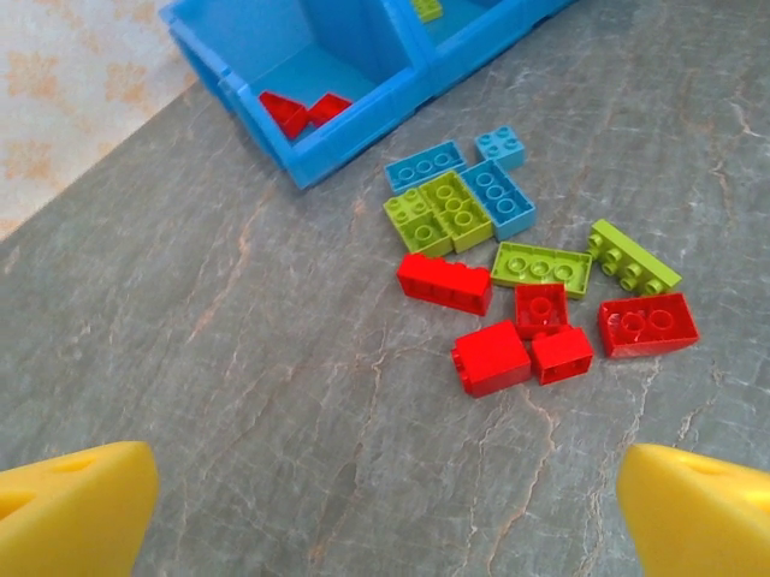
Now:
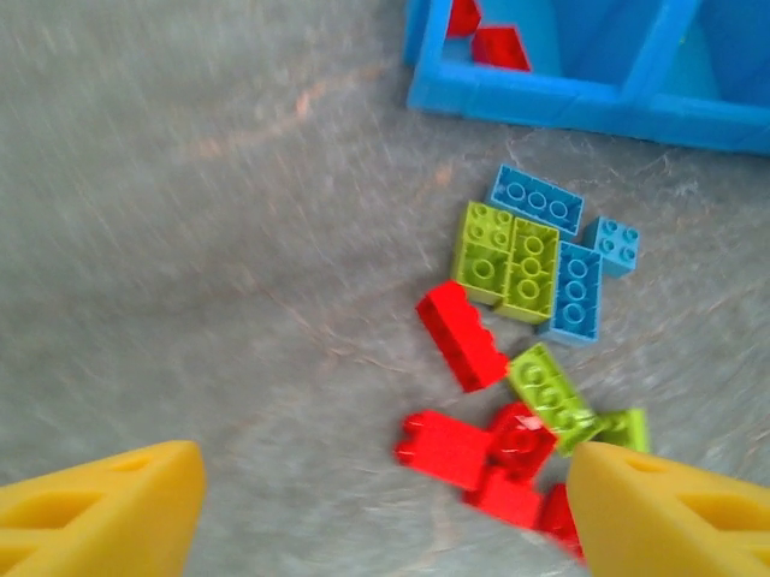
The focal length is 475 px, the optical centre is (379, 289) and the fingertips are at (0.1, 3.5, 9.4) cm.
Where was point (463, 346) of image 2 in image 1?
[449, 285]
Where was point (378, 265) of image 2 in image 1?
[361, 291]
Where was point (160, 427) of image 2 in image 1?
[299, 504]
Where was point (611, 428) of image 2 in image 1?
[597, 248]
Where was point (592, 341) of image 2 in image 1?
[536, 210]
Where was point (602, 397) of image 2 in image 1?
[581, 237]
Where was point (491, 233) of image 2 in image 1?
[411, 208]
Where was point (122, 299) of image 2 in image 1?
[218, 446]
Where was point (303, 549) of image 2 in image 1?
[458, 505]
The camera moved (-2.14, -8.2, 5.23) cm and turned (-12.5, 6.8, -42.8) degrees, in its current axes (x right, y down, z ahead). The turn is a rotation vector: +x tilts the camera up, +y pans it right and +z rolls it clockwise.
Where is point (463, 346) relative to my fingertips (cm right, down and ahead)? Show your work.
In image 1: (449, 285)
Lens distortion: small
Without the rotation = (449, 285) rotated by (12.5, -6.8, 42.8) degrees = (419, 219)
Parallax in y = 219 - 346 = -127 px
Pixels from centre = 219 - 289 = -70 px
Depth = (focal length · move down - pixels from centre · move ahead) / parallax = (475 · (-8.2) - (-70) · 5.23) / (-127) = (-3895 - (-366.1)) / (-127) = -3528.9 / (-127) = 27.8 cm
Right of the camera = (x - centre x) · depth / focal length = (463 - 379) · 27.8 / 475 = 4.9 cm
Down from the camera = (y - centre y) · depth / focal length = (346 - 289) · 27.8 / 475 = 3.3 cm
From the fingertips = (right, down, depth) - fingertips = (4.9, 3.3, 27.8) - (0.1, 3.5, 9.4) = (4.8, -0.2, 18.4) cm
Between the fingers? no
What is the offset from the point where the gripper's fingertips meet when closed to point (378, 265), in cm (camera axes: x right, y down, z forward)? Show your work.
In image 1: (361, 291)
Lens distortion: small
Without the rotation = (361, 291) rotated by (12.5, -6.8, 42.8) degrees = (349, 161)
Parallax in y = 161 - 265 = -104 px
Pixels from centre = 161 - 289 = -128 px
Depth = (focal length · move down - pixels from centre · move ahead) / parallax = (475 · (-8.2) - (-128) · 5.23) / (-104) = (-3895 - (-669.44)) / (-104) = -3225.56 / (-104) = 31.0 cm
Right of the camera = (x - centre x) · depth / focal length = (378 - 379) · 31.0 / 475 = -0.1 cm
Down from the camera = (y - centre y) · depth / focal length = (265 - 289) · 31.0 / 475 = -1.6 cm
From the fingertips = (right, down, depth) - fingertips = (-0.1, -1.6, 31.0) - (0.1, 3.5, 9.4) = (-0.2, -5.1, 21.6) cm
Between the fingers? no
